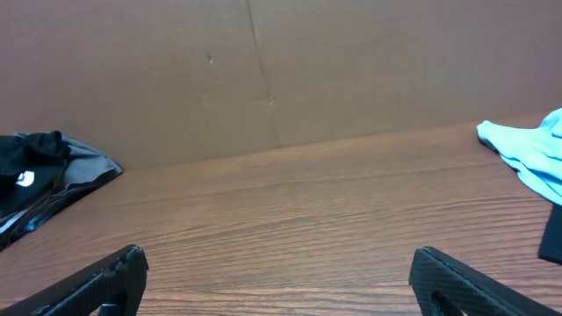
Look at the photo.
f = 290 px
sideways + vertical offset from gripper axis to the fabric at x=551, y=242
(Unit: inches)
10.8 right, then 5.0 down
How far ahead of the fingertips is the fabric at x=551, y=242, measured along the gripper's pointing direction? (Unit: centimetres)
15.4
